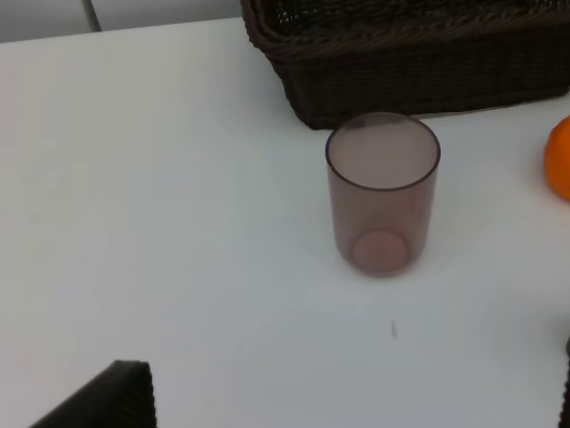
Q1. Does the cup at (383, 155) fit in 0.028 m of space side to side? (Y/N)
A1. N

Q2. Give me the longest visible dimension of the cup at (383, 155). Report lengths in m.
A2. 0.109

Q3. From the cup at (383, 155), how far is the dark basket at (361, 33)? Report lengths in m.
A3. 0.098

